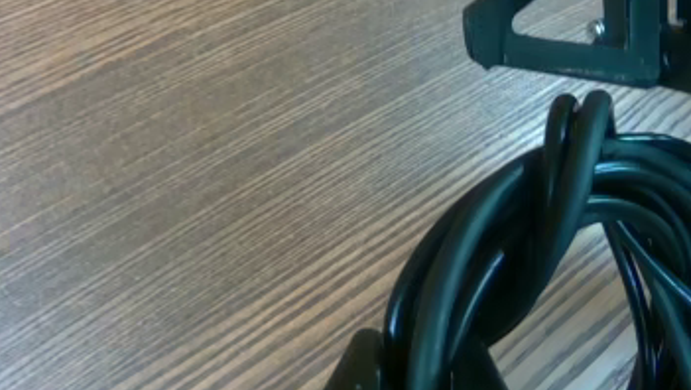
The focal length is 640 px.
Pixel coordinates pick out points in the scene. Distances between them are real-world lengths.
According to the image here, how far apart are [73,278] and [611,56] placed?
223mm

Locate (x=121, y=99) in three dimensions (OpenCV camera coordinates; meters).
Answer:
(-0.099, -0.043, 0.294)

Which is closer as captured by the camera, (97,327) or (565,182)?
(565,182)

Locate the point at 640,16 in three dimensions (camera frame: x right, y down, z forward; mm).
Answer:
(94, -56, 190)

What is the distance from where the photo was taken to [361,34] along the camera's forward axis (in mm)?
328

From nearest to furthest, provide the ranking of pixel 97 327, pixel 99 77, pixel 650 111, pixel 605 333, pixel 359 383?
1. pixel 359 383
2. pixel 97 327
3. pixel 99 77
4. pixel 605 333
5. pixel 650 111

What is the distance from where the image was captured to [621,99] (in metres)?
0.36

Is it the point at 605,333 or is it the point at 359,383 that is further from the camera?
the point at 605,333

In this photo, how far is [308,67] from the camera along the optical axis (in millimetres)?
317

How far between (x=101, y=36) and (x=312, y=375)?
0.585ft

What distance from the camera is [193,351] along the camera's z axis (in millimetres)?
278

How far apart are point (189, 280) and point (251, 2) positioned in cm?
13.7

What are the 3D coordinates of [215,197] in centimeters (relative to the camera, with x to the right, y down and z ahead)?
(-5.6, 0.1, 29.3)

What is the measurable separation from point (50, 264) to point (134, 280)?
0.03 m

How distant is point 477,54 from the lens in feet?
0.57

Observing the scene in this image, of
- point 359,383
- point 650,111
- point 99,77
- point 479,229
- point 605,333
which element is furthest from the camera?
point 650,111

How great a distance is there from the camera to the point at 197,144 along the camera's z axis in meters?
0.30

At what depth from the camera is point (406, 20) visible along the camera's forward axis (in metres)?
0.34

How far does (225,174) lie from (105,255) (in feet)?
0.19

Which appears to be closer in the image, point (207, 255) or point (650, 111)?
point (207, 255)

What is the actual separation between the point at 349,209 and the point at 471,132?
7.8 cm

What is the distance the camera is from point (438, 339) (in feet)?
0.28

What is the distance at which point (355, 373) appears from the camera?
0.08m
